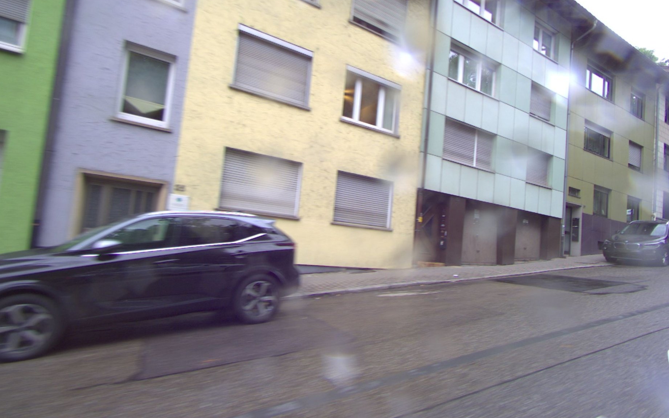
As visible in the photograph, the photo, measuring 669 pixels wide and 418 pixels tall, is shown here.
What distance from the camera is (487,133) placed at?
13083 mm

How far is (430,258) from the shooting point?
37.5ft

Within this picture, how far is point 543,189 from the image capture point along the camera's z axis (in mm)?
14522

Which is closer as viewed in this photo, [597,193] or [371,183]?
[371,183]

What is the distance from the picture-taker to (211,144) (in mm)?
8067

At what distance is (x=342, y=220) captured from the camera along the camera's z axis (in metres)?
9.78

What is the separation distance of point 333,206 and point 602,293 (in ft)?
20.6

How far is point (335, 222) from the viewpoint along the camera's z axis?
965 cm

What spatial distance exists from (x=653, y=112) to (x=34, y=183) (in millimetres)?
27375

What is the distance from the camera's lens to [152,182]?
766cm

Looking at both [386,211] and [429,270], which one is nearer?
[429,270]

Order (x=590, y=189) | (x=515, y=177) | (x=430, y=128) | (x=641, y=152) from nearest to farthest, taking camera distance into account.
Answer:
(x=430, y=128), (x=515, y=177), (x=590, y=189), (x=641, y=152)

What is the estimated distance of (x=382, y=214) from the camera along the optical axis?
10.6 m

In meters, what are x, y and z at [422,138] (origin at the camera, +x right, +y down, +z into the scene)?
(2.75, -2.11, 11.09)

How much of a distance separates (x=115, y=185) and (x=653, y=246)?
16839 millimetres

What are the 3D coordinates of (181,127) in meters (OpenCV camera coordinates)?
(-3.31, -1.70, 7.79)

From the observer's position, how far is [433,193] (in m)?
11.9

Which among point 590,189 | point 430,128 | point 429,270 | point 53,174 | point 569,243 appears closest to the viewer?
point 53,174

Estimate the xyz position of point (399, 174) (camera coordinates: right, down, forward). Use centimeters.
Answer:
(199, -101, 1083)

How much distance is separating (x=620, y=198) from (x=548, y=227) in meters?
6.50

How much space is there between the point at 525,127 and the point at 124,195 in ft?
45.3

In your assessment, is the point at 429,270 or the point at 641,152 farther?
the point at 641,152

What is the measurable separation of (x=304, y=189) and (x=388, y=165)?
9.38 ft
